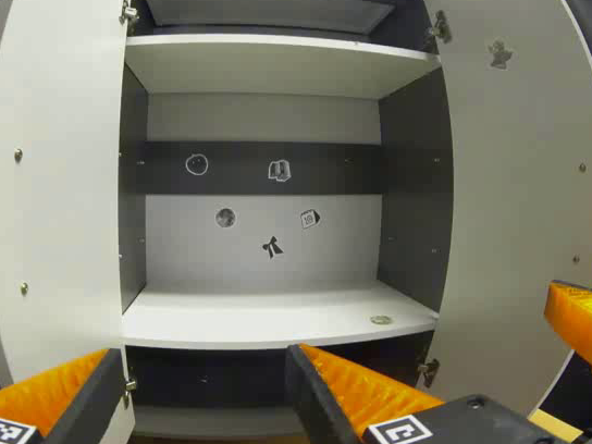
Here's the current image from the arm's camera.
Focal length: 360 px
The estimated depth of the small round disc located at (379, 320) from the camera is 0.50 meters.
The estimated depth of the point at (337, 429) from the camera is 0.09 meters.
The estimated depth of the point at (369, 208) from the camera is 0.74 meters.
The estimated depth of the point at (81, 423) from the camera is 0.08 meters.
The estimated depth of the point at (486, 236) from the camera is 0.40 meters.
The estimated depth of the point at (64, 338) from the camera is 0.22 meters.
